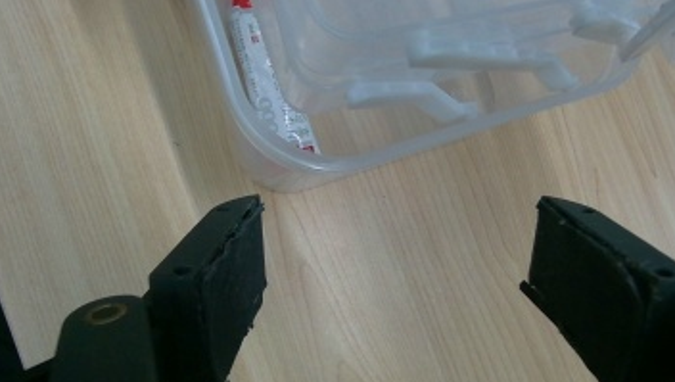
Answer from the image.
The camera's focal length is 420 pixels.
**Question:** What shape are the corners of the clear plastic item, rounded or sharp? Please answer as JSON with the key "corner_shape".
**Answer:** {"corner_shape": "rounded"}

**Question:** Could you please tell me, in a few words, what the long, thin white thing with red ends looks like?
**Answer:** A slim printed packet or stick

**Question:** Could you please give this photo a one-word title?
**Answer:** Container

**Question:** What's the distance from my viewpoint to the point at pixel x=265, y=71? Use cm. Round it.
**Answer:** around 22 cm

